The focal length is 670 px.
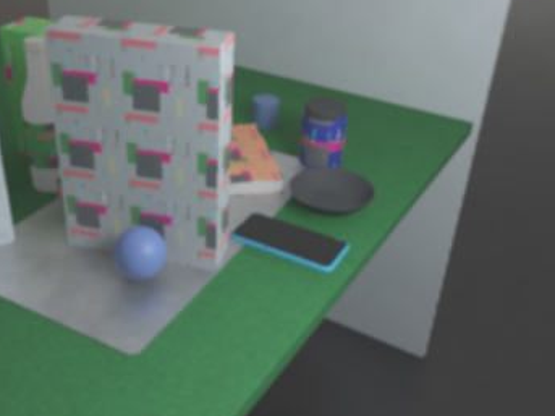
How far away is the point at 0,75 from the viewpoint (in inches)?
55.78

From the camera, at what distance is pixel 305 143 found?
110.0 cm

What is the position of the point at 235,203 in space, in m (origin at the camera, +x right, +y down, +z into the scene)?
(-0.064, -0.008, 1.018)

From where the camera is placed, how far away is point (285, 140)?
1.221 metres

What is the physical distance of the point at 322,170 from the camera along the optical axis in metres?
1.071

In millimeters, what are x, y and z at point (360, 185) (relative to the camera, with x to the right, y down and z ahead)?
(126, -35, 1053)

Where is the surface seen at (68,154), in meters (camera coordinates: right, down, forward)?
(-0.261, -0.067, 0.823)

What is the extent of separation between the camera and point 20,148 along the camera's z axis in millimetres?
1106

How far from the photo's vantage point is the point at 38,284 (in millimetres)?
821

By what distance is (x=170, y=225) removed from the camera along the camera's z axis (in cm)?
84.7

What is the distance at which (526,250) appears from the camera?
2.079m

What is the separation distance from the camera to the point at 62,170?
83.8cm
